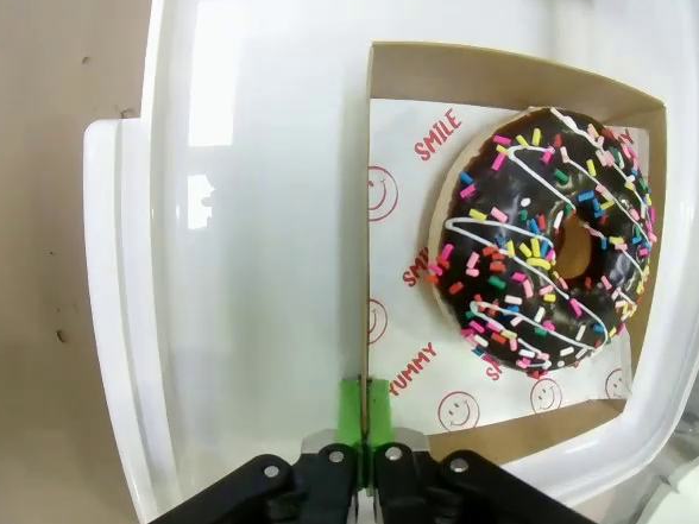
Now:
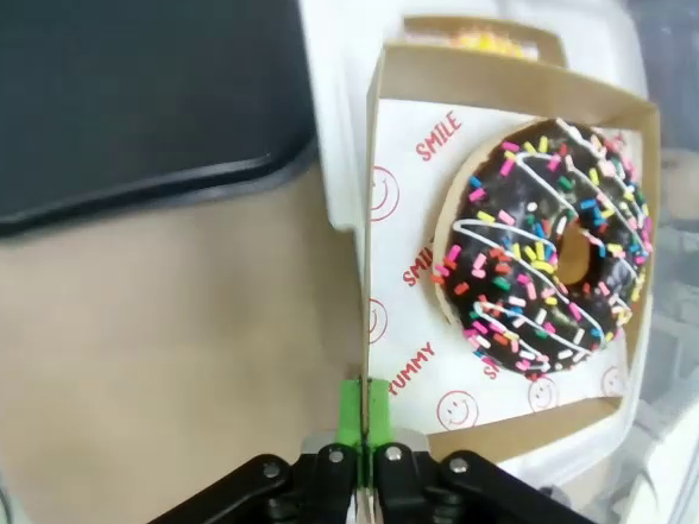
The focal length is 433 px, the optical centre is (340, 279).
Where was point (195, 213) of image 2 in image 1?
out of view
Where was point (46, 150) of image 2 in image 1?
out of view
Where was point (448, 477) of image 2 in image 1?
on the gripper
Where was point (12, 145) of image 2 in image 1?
out of view
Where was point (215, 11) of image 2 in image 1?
out of view
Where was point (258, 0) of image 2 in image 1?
out of view
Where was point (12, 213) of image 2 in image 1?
out of view
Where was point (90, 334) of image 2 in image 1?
out of view
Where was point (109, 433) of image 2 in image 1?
out of view
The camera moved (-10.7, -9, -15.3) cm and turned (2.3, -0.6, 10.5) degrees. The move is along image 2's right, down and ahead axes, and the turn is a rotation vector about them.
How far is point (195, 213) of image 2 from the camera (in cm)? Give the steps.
In image 1: out of view, so can't triangulate
Depth ≈ 23.4 cm
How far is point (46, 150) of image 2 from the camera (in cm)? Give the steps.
In image 1: out of view, so can't triangulate
Depth ≈ 21.3 cm
